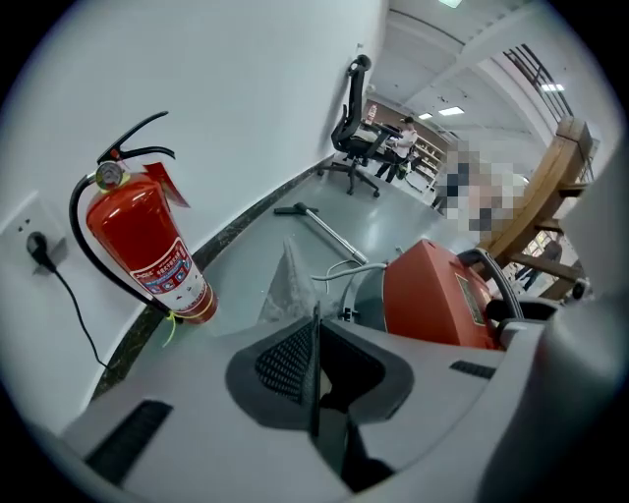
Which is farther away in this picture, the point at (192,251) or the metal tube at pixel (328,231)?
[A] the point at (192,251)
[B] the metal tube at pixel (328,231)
B
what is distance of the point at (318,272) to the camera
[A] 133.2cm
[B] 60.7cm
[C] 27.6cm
B
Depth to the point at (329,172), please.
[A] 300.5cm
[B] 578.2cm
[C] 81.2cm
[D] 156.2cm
D
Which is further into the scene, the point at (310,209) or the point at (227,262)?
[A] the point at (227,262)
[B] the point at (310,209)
B
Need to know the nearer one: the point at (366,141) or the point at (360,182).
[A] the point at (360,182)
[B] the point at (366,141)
B
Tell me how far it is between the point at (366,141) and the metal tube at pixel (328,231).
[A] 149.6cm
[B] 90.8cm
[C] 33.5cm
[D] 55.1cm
B
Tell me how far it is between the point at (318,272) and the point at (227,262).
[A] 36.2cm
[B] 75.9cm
A
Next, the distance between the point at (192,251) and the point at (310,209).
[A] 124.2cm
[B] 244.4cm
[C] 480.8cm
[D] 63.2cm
D
